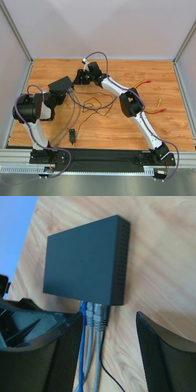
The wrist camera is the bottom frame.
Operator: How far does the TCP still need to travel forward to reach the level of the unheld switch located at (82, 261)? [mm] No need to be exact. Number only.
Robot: 82
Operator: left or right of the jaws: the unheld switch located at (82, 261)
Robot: left
